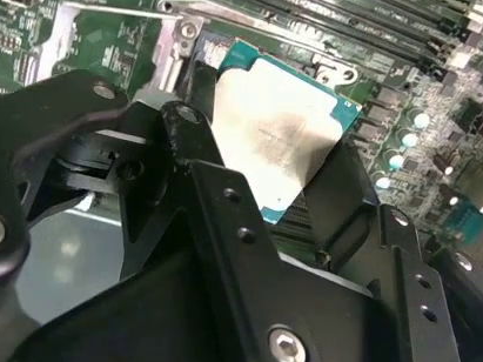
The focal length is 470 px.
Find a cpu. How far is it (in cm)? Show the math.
Position in the image: (281, 131)
Edge pixels: (215, 86), (319, 168)
Span in pixels = √((319 − 215)² + (168 − 86)²) = 132 px
Physical span ≈ 4.3 cm
Depth = focal length × physical span ÷ span in pixels = 470 × 4.3 ÷ 132 = 15.3 cm
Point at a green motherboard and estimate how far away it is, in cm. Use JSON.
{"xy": [99, 44], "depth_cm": 22.1}
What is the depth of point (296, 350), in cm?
6.3
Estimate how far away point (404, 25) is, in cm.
22.3
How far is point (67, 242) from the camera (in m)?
0.24
